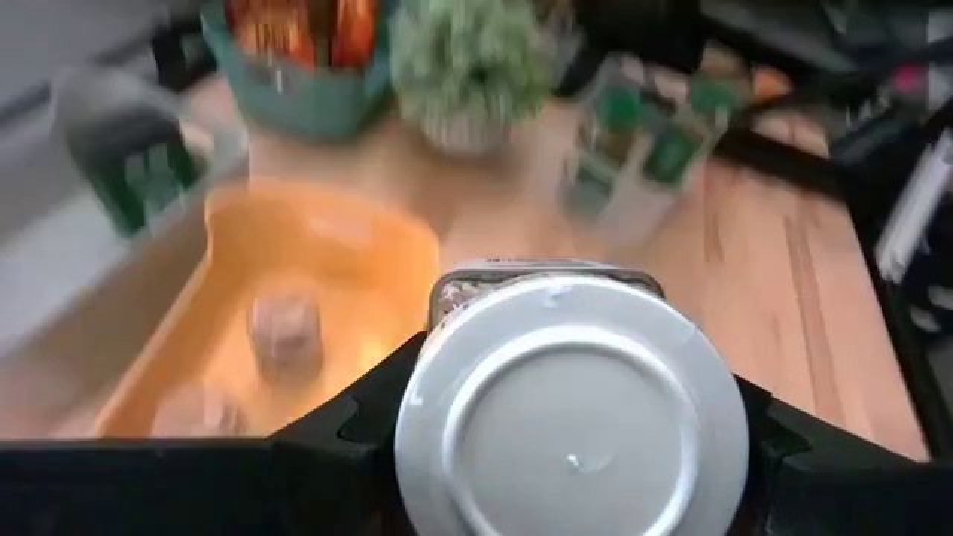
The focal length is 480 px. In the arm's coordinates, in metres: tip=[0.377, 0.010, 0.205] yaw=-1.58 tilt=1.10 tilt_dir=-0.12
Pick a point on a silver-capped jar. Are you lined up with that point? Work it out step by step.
Silver-capped jar: pixel (569, 401)
Going straight down, the gripper lands: below the picture
Offset right in the picture ≈ -0.008 m
Offset up in the picture ≈ -0.032 m, ignoring height (the point only appears above the landing spot because of the viewpoint)
Picture right, in the arm's axes = (cos(yaw), sin(yaw)) = (cos(-1.58), sin(-1.58)) = (-0.009, -1.000)
Picture up, in the arm's axes = (-sin(yaw), cos(yaw)) = (1.000, -0.009)
Move = offset right * picture right + offset up * picture up = -0.008 * (-0.009, -1.000) + (-0.032) * (1.000, -0.009) = (-0.032, 0.008) m
Target = tip + move = (0.377, 0.010) + (-0.032, 0.008) = (0.345, 0.018) m
Length of the move = sqrt((-0.032)^2 + 0.008^2) = 0.033 m
Lined up (within 0.02 m)? 0.033 >= 0.02, so no
